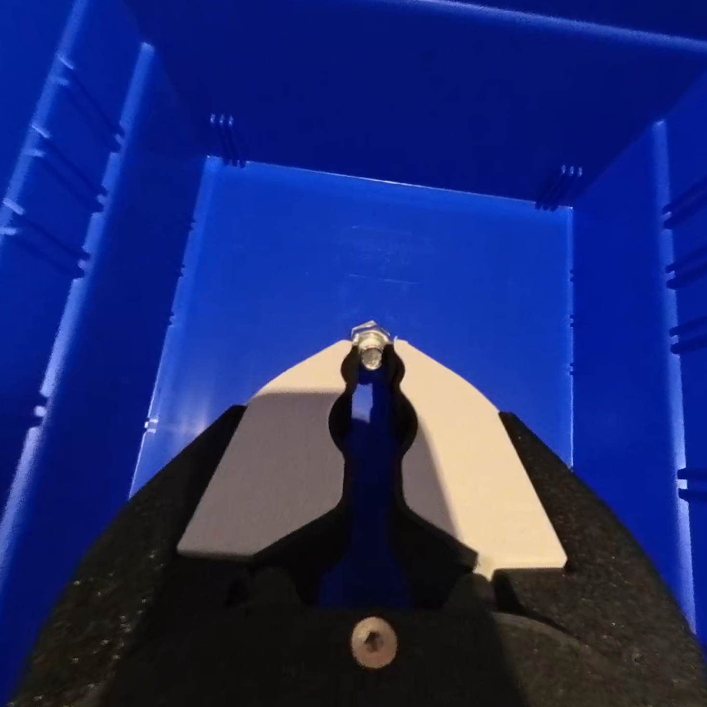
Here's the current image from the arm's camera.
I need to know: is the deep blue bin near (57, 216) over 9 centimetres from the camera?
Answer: yep
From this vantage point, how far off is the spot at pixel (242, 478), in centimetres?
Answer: Looks like 7.5 centimetres.
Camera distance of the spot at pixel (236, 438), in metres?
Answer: Estimated at 0.084 metres.
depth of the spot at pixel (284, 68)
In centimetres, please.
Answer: Around 15.1 centimetres.
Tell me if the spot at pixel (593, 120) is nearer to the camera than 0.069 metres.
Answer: nope
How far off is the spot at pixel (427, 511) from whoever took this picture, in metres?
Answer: 0.067 metres.
